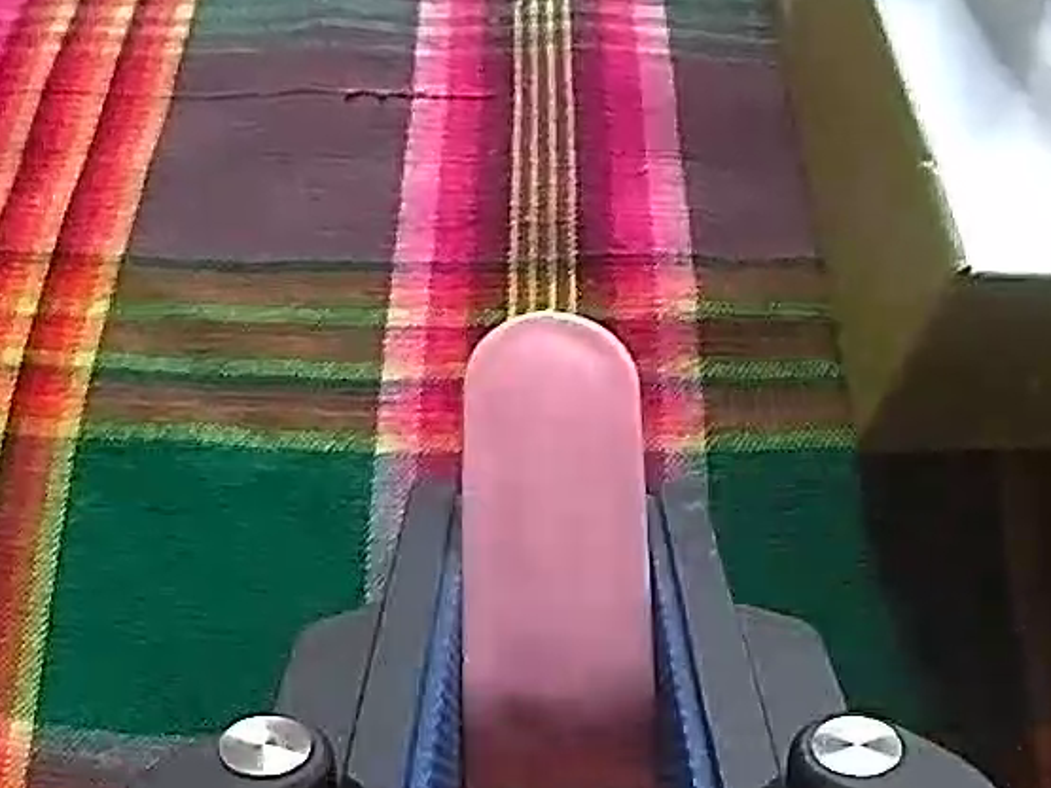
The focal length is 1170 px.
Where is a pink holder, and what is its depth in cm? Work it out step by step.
Position in the image: (557, 652)
Edges: (460, 557), (646, 554)
Apparent span = √((646 − 460)² + (557 − 554)²) = 186 px
Physical span ≈ 1.7 cm
Depth = focal length × physical span ÷ apparent span = 1170 × 1.7 ÷ 186 = 10.7 cm
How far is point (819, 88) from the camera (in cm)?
15.3
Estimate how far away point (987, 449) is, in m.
0.138
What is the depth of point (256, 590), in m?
0.123
